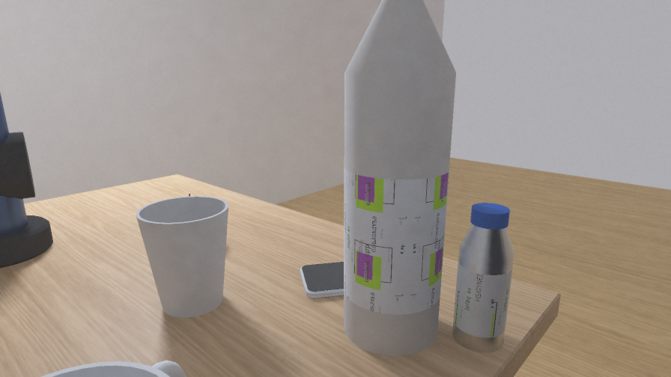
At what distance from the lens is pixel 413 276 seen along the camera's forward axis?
0.35 meters

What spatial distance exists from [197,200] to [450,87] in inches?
11.31

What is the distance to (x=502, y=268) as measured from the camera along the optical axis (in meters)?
0.35

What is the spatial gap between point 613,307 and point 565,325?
32.2cm

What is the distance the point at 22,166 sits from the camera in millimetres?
527

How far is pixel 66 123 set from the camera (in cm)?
224.6

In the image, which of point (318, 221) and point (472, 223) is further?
point (318, 221)

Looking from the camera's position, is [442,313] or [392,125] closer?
[392,125]

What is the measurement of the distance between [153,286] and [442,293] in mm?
321

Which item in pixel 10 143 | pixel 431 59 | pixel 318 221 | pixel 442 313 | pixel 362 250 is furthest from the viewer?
pixel 318 221

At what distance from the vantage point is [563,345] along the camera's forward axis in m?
1.70

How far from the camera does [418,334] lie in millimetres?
365

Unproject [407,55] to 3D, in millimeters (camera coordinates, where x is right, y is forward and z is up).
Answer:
(51, 306, 94)

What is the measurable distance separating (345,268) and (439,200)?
10.3cm

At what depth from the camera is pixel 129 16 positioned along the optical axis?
2386 millimetres

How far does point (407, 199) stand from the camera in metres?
0.33

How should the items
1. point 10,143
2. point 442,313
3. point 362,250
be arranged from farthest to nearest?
1. point 10,143
2. point 442,313
3. point 362,250

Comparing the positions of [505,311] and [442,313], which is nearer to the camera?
[505,311]

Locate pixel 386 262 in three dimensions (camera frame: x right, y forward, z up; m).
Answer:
(0.040, 0.344, -0.060)

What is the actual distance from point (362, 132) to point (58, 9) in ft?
7.97

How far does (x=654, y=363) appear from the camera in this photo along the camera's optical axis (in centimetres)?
160.3

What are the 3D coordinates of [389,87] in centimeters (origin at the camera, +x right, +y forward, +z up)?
(3.8, 30.7, 7.2)

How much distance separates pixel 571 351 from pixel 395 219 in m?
1.71
